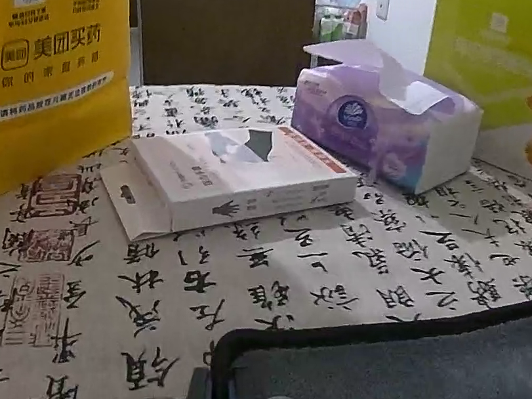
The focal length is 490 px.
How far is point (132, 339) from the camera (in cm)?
22.2
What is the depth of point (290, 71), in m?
1.073
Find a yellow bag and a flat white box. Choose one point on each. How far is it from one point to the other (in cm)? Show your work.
Yellow bag: at (0, 12), depth ≈ 23.0 cm
Flat white box: at (229, 183), depth ≈ 29.6 cm
Gap across the image ≈ 15.8 cm
Depth gap = 29.6 − 23.0 = 6.6 cm
Distance = √(gap across the image² + depth gap²) = √(15.8² + 6.6²) = 17.1 cm
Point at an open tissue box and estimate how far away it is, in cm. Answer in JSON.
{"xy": [388, 124], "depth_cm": 33.6}
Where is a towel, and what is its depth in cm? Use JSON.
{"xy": [473, 385], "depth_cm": 18.9}
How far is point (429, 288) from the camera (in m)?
0.264
